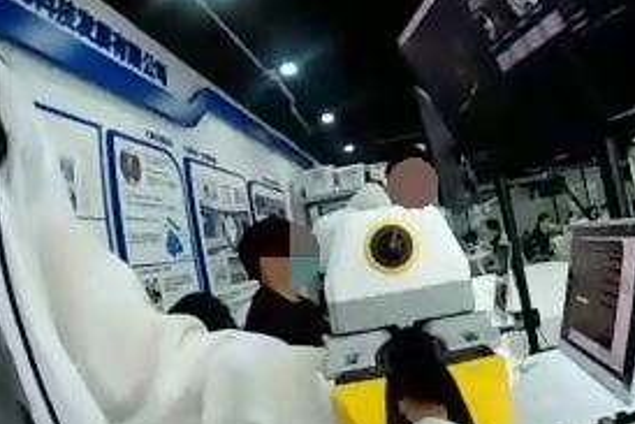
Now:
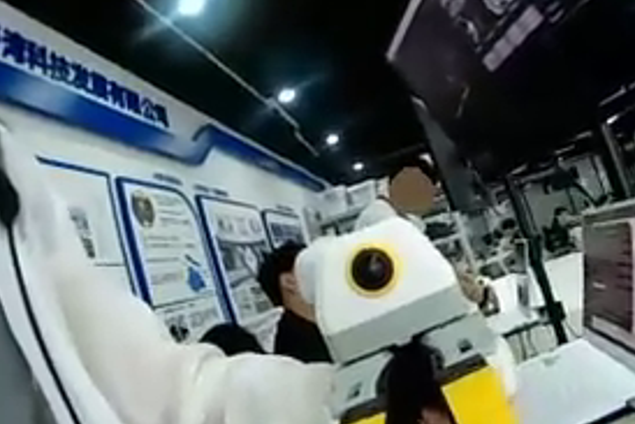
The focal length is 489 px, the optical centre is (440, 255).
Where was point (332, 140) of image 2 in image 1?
[327, 119]
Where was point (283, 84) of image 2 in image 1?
[287, 57]
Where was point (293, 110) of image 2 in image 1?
[292, 84]
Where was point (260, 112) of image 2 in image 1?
[260, 82]
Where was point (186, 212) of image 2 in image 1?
[173, 173]
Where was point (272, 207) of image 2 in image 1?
[258, 179]
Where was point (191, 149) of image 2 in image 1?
[185, 111]
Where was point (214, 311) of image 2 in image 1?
[189, 278]
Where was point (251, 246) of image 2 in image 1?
[233, 216]
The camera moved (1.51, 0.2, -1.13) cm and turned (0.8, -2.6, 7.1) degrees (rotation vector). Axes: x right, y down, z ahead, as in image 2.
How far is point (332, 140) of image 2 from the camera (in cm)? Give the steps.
Same point in image 1: (327, 119)
Lens distortion: too large to triangulate
Depth by eye ≈ 475.2 cm
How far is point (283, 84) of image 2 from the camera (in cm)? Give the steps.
Same point in image 1: (287, 57)
Lens distortion: too large to triangulate
Depth by eye ≈ 342.1 cm
